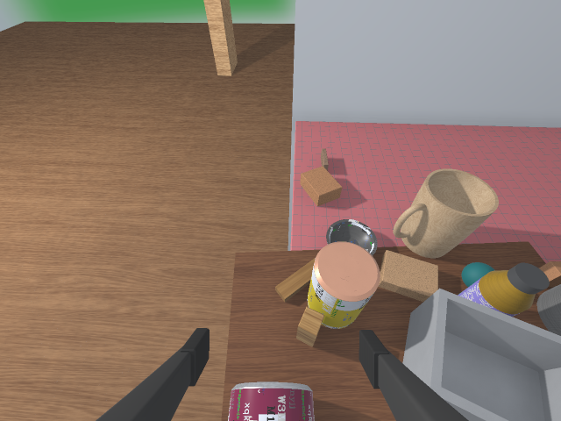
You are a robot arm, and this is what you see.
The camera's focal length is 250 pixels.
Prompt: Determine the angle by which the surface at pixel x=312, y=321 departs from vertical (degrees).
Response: 90 deg.

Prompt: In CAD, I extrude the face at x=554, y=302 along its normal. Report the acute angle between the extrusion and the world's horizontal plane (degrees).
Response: 0 deg.

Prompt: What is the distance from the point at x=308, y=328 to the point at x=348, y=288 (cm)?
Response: 7.1 centimeters.

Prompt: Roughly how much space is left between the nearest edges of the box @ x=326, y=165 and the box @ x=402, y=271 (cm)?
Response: 21.6 centimeters.

